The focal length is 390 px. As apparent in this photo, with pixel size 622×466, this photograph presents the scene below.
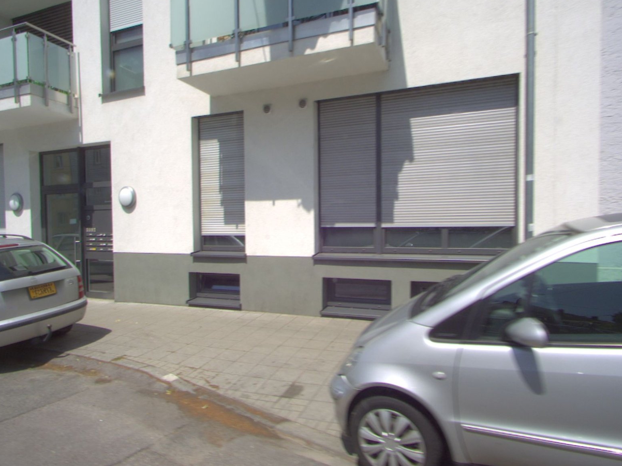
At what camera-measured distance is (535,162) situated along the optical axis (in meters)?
5.03

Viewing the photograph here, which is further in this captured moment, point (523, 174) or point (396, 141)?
point (396, 141)

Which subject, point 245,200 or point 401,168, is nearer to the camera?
point 401,168

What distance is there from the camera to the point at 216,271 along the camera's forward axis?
22.7 feet

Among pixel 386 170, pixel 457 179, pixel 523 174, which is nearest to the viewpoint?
pixel 523 174

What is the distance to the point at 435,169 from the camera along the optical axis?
576 centimetres

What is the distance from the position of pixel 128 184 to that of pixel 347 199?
4358 mm

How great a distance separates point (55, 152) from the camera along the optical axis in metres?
8.70

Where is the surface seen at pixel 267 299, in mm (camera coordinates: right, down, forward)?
(-721, 1063, 6552)

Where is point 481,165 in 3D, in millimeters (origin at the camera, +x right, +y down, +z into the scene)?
(2373, -904, 5528)

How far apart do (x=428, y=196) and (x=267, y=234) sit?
2.61m

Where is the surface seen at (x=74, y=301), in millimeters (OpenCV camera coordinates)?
(-3107, 871, 5166)

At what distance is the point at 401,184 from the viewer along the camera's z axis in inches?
234

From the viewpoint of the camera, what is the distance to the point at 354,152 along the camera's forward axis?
6.20 meters

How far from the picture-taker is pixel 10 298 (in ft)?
14.3

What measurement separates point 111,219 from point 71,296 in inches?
131

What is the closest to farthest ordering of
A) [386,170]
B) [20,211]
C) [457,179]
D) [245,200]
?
[457,179] → [386,170] → [245,200] → [20,211]

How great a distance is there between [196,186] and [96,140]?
8.39 ft

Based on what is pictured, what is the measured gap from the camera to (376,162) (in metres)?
6.08

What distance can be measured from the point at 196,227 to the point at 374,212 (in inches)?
129

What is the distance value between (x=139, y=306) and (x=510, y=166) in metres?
6.68

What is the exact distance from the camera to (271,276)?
6.52 metres

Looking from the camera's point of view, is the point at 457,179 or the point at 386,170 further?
the point at 386,170
